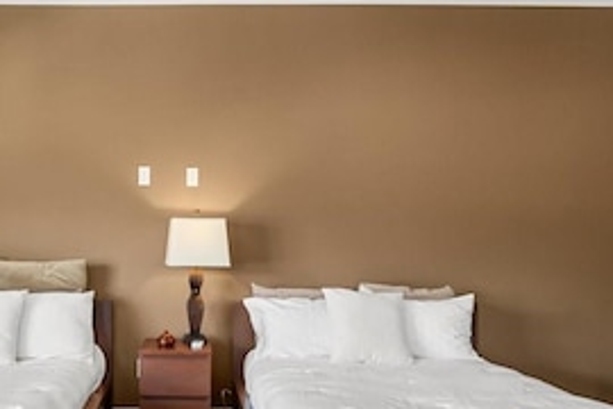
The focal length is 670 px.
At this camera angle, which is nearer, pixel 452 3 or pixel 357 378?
pixel 357 378

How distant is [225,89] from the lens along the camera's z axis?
4349 millimetres

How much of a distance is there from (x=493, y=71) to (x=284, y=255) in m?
1.80

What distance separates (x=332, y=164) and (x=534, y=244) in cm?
140

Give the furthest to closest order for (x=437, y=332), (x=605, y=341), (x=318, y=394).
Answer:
(x=605, y=341)
(x=437, y=332)
(x=318, y=394)

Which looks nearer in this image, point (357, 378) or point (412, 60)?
point (357, 378)

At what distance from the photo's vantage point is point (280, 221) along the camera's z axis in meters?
4.38

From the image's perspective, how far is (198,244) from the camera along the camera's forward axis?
390 centimetres

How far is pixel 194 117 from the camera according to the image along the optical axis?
431cm

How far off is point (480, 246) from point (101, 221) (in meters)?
2.46

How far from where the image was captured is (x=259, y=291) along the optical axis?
4169 millimetres

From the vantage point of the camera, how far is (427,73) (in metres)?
4.61

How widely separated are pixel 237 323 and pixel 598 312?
235cm

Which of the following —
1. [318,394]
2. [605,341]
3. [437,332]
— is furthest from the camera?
[605,341]

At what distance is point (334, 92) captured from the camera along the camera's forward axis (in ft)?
14.7

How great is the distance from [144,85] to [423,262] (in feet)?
7.03

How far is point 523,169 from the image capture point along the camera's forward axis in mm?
4702

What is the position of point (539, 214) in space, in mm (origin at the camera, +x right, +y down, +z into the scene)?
(1450, 81, 4702)

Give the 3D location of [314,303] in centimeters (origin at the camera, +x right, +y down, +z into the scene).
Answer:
(2, 58, 395)

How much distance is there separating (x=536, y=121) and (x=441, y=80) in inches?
26.5

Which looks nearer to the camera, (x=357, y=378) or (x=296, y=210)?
(x=357, y=378)

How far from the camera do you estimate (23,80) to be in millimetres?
4106

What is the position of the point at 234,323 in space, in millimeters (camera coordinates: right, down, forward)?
(-469, 759, 4203)
